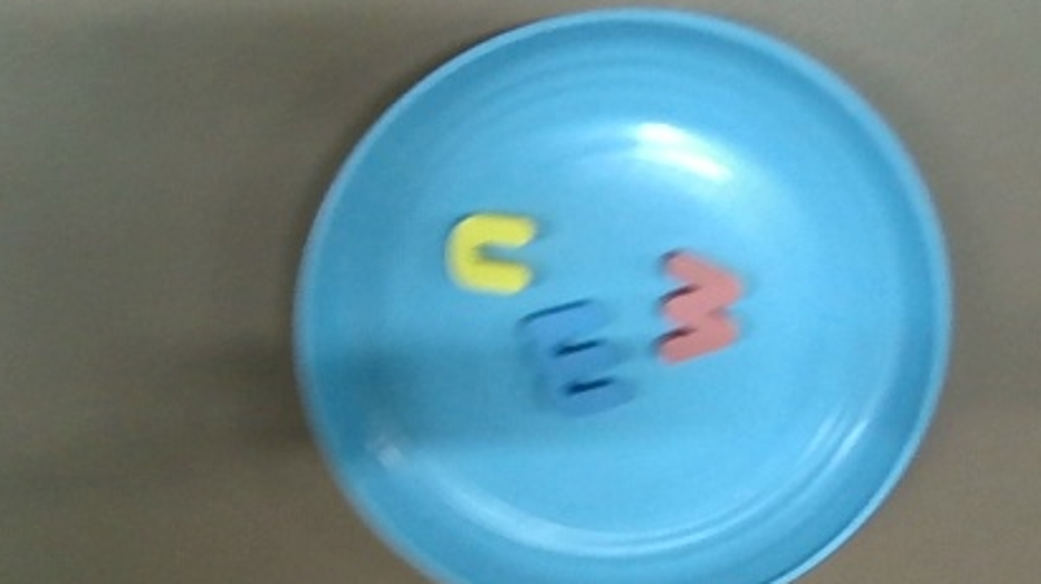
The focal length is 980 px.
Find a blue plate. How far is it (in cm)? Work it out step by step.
Pixel: (622, 322)
Edge pixels: (296, 319), (948, 319)
Apparent span = 948 - 296 = 652 px
Real span ≈ 19.6 cm
Distance from the camera = focal length · real span / apparent span = 980 · 19.6 / 652 = 29.5 cm
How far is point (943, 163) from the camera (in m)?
0.31
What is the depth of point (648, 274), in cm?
31.1
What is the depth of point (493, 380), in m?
0.32
